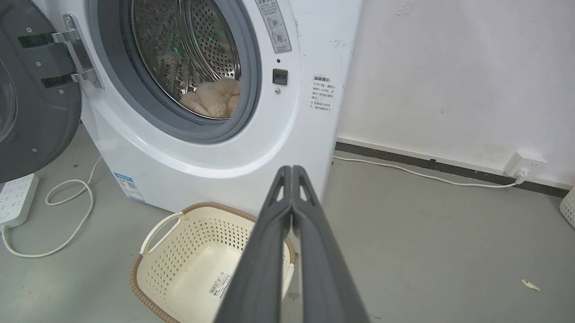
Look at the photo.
the cream plush laundry at <214, 98> range from camera: 60 centimetres
d(the surface at <417, 250>, the perforated basket at <166, 265>): 69 centimetres
front-most of the perforated basket at <166, 265>, the surface at <108, 229>: The perforated basket at <166, 265>
the surface at <96, 227> camera depth: 69 centimetres
the surface at <317, 14> depth: 26 centimetres
farther object (the surface at <357, 150> | the surface at <417, 250>): The surface at <357, 150>
distance from camera to the surface at <54, 291>: 54 centimetres
estimated depth of the surface at <330, 180>: 86 centimetres
